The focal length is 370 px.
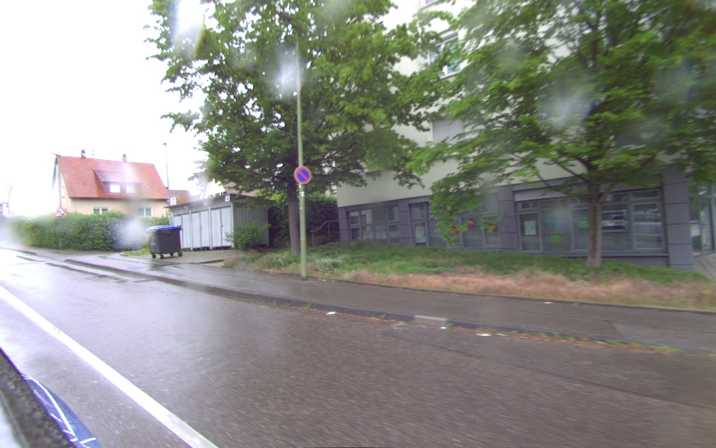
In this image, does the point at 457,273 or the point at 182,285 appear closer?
the point at 457,273

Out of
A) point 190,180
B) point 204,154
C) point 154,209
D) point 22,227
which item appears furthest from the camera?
point 154,209

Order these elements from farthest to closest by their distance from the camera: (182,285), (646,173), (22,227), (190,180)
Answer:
1. (22,227)
2. (190,180)
3. (182,285)
4. (646,173)

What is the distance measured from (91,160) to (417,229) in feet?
154

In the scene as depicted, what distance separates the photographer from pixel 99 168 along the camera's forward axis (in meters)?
45.1

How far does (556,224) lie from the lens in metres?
11.2

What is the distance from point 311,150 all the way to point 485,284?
18.6ft

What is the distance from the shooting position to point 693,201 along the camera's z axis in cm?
914

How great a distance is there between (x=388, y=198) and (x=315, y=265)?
5.67 m

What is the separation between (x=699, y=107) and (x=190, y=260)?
584 inches

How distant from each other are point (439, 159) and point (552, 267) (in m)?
3.73

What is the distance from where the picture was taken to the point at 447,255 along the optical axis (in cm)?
1146

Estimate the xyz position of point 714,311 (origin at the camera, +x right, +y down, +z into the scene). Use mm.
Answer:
(5368, 1286, 5522)

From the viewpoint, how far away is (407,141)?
8.96 m

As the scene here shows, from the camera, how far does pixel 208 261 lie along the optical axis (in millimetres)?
13463

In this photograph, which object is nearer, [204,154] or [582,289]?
[582,289]

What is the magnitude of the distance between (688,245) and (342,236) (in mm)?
11257

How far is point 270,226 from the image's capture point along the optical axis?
50.6 feet

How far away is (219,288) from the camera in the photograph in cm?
1598

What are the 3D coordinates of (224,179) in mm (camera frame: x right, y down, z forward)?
(-4386, -1433, 12717)

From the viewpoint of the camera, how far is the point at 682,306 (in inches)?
228

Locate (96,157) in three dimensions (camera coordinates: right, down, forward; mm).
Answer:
(-32575, -8021, 47273)

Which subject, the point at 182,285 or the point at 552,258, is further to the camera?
the point at 552,258
